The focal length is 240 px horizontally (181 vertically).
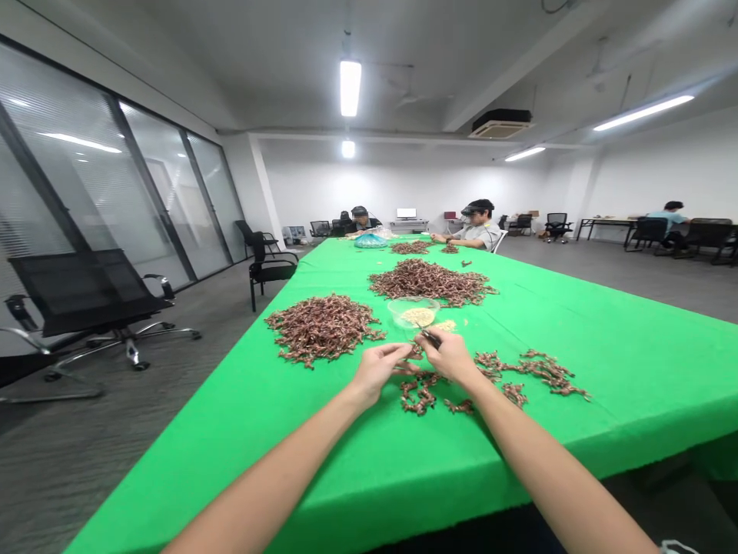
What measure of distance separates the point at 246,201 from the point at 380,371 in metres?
5.44

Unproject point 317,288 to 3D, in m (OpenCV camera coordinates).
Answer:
(-0.203, 0.061, 1.033)

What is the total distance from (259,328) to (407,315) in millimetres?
397

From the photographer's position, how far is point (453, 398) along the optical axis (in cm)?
37.5

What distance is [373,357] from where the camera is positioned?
0.40m

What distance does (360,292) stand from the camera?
3.065 feet

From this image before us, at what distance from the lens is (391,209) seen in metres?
6.55

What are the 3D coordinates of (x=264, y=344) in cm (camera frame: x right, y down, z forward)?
(-23.6, 21.0, 61.0)

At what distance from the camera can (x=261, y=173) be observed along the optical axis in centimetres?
512.4

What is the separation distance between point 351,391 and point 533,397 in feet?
0.96

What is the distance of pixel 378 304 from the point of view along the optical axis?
2.656 ft

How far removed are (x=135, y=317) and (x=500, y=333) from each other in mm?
2339

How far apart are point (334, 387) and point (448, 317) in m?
0.38

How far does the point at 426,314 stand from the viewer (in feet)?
2.18

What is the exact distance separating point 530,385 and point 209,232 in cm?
745.7

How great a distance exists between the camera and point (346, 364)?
0.50m

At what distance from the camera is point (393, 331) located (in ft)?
2.04

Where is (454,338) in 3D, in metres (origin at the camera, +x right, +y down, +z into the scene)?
(0.145, 0.139, 0.395)
